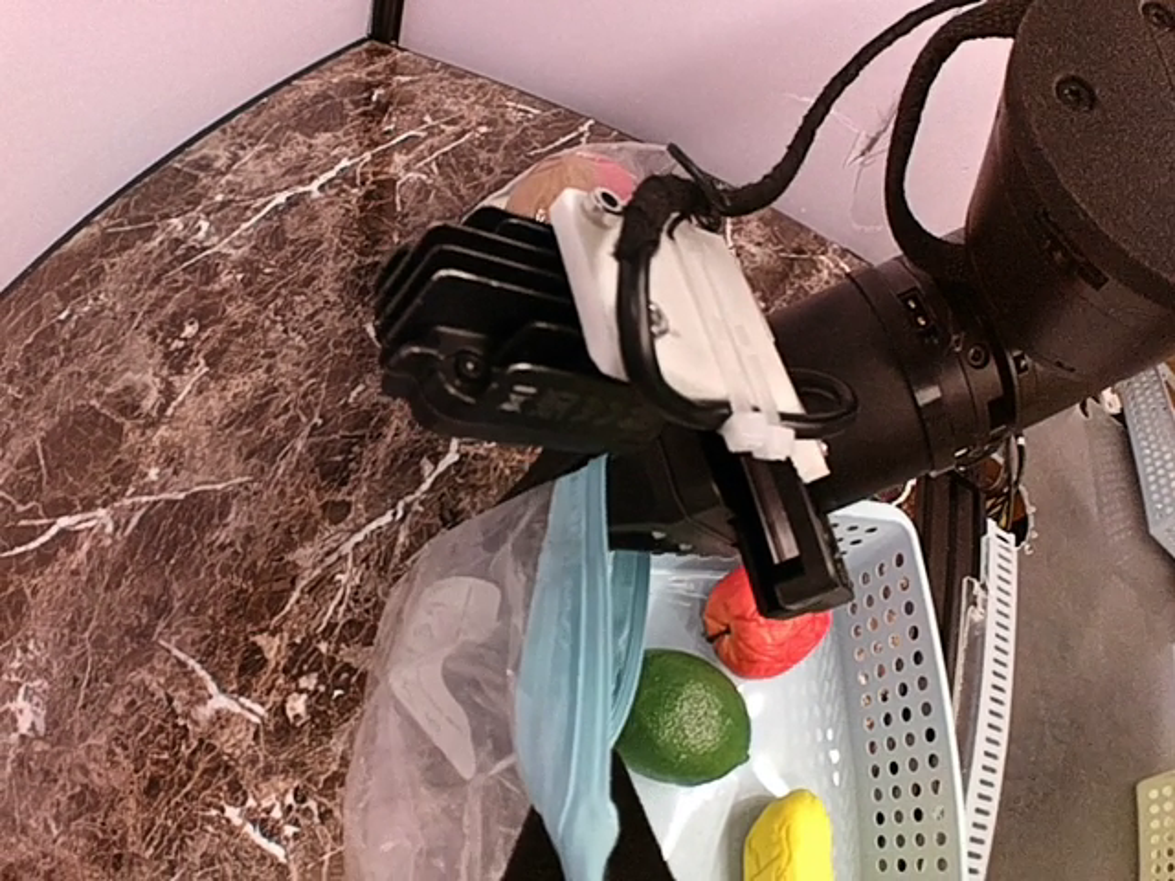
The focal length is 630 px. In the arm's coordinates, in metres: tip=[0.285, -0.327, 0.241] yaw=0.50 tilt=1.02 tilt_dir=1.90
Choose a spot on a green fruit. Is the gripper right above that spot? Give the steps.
Green fruit: pixel (687, 729)
Where the gripper would land: (465, 795)
Gap right in the picture ≈ 0.095 m
Gap up in the picture ≈ 0.029 m
Picture right, in the arm's axes = (cos(yaw), sin(yaw)) = (cos(0.50), sin(0.50)) = (0.878, 0.479)
Picture up, in the arm's axes = (-sin(yaw), cos(yaw)) = (-0.479, 0.878)
Move = gap right × picture right + gap up × picture up = 0.095 × (0.878, 0.479) + 0.029 × (-0.479, 0.878) = (0.070, 0.071) m
New position = tip + move = (0.285, -0.327) + (0.070, 0.071) = (0.355, -0.256) m
Length of the move = √(0.070² + 0.071²) = 0.100 m
Lined up (within 0.02 m)? 0.100 ≥ 0.02, so no
